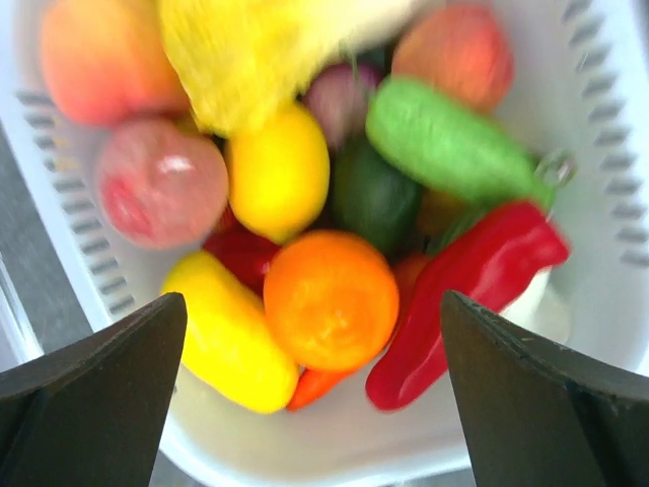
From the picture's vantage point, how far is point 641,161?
0.19 metres

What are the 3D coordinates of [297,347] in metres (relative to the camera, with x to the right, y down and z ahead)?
(-0.015, 0.058, 0.243)

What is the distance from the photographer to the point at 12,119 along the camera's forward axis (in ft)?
0.72

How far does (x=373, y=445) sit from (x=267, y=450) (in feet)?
0.21

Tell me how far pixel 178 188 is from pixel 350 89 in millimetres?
121

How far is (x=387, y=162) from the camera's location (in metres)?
0.25

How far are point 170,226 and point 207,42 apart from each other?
0.09m

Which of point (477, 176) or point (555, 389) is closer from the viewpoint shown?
point (555, 389)

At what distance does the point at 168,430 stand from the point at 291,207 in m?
0.15

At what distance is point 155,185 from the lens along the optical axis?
21.8 centimetres

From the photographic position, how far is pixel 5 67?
0.22 m

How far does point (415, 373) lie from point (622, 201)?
13.0 centimetres

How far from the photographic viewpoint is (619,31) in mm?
180

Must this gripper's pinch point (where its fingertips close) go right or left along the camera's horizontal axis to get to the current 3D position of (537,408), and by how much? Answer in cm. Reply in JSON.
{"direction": "right", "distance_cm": 4.5}

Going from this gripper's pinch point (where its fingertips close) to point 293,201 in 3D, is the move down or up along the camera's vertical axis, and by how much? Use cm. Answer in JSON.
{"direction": "up", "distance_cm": 4.4}

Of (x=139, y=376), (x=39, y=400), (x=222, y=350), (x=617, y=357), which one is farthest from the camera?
(x=222, y=350)

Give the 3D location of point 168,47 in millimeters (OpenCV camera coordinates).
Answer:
(-65, -82, 181)

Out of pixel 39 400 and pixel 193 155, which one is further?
pixel 193 155

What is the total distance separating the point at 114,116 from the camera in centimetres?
22.5

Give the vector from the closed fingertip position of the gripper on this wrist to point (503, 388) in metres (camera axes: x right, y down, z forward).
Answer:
(0.044, 0.013, -0.051)

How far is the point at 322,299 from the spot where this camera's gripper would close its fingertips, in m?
0.08

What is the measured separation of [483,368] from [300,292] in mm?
127

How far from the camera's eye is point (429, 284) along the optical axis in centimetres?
23.4

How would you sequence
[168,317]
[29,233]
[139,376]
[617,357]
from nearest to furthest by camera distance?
[139,376]
[168,317]
[617,357]
[29,233]

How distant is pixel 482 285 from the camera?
0.22 metres

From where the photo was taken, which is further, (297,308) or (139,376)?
(297,308)

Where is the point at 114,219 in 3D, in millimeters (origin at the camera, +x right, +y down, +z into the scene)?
(-109, -12, 225)
